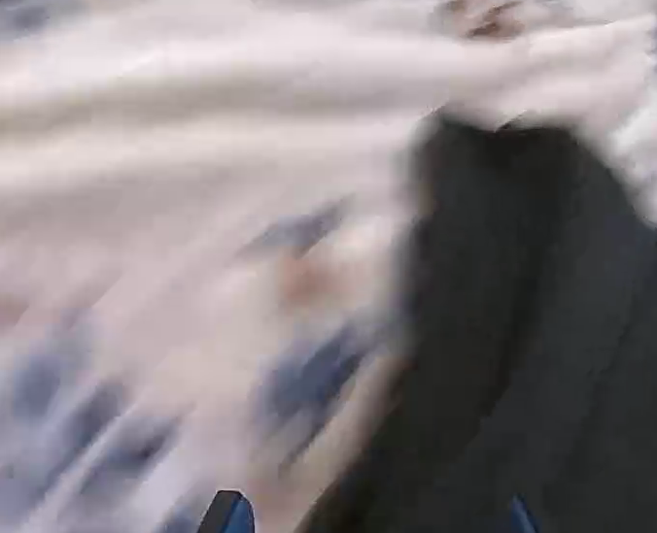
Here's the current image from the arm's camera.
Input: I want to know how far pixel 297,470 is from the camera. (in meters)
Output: It's roughly 0.205 m from the lens.
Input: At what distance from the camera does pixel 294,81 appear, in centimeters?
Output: Roughly 25.2 cm from the viewpoint.
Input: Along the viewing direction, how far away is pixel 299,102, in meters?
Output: Its depth is about 0.251 m.
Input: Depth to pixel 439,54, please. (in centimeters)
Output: Maybe 29.7 cm.
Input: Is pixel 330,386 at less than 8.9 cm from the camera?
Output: no
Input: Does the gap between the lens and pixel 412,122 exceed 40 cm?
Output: no
